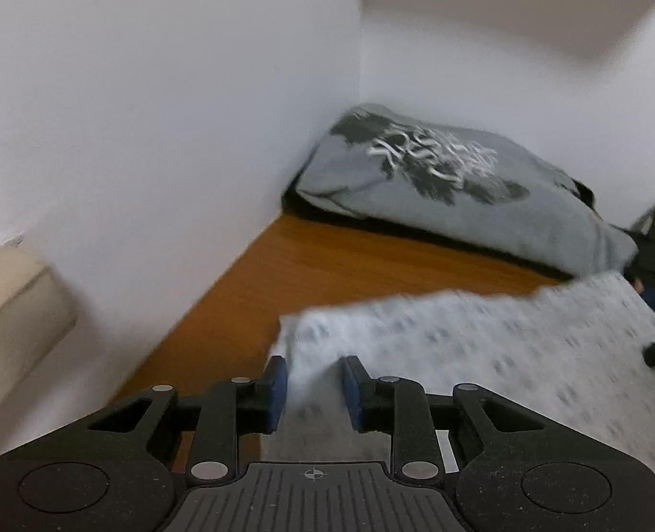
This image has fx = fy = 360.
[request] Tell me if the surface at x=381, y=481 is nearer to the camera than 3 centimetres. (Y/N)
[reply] N.
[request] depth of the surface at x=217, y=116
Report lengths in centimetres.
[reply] Around 21.5 centimetres.
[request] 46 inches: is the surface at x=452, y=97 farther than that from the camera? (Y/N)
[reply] N.
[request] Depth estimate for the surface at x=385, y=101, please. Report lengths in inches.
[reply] Around 21.4 inches.
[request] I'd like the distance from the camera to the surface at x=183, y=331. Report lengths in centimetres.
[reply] Around 21.8 centimetres.
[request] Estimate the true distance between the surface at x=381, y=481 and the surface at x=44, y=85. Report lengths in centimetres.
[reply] Around 16.4 centimetres.
